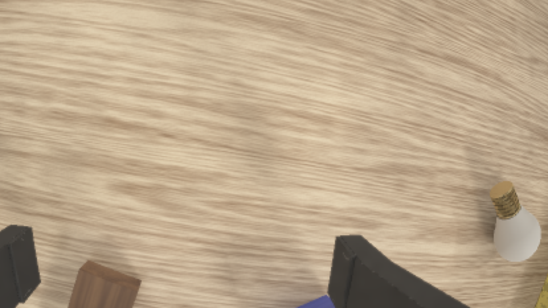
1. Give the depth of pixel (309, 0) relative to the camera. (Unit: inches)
About 5.9 in.
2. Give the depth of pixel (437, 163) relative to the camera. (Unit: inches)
About 6.5 in.
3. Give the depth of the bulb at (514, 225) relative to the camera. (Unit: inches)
About 6.1 in.
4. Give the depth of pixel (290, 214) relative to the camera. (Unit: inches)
About 5.7 in.
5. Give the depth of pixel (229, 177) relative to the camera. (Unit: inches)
About 5.5 in.
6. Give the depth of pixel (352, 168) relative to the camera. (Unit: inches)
About 6.0 in.
